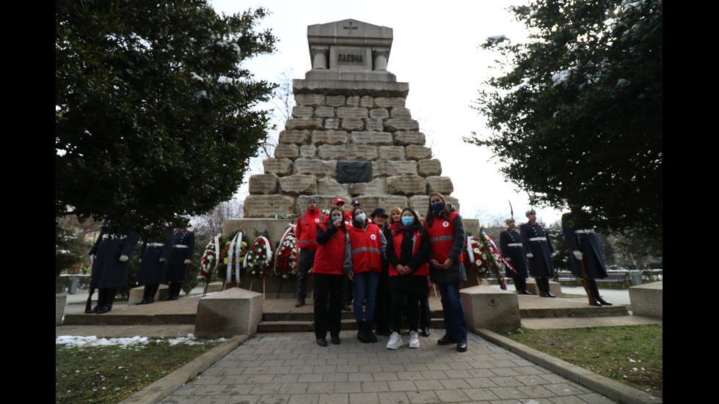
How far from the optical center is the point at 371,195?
9.36 m

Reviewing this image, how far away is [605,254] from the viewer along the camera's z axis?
30.2 metres

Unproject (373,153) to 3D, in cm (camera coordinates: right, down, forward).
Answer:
(41, -148, 1009)

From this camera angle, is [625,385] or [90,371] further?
[90,371]

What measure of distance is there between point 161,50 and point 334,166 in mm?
5786

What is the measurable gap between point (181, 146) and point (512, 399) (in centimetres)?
480

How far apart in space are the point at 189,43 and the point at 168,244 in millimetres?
5706

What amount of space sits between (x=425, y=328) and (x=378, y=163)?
18.6 ft

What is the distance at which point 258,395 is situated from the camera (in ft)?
9.68

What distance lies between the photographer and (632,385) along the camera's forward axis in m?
2.95

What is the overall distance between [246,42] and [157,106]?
741 cm

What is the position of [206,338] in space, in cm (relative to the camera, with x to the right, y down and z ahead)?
(-236, 211, 511)

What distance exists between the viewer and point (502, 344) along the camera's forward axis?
4512 mm

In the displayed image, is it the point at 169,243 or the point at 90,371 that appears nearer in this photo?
the point at 90,371

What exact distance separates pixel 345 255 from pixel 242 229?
13.7 ft

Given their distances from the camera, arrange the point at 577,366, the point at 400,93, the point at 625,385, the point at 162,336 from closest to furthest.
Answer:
the point at 625,385
the point at 577,366
the point at 162,336
the point at 400,93

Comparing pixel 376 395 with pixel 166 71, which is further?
pixel 166 71

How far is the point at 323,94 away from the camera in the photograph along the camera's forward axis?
11.1 metres

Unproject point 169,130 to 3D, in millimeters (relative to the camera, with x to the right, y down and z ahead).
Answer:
(-2472, -933, 4289)

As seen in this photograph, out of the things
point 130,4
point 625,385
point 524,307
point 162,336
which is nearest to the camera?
point 625,385

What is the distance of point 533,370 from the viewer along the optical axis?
3.57m

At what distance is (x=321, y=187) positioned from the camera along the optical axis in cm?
949

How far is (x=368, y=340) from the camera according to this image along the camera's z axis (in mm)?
4824
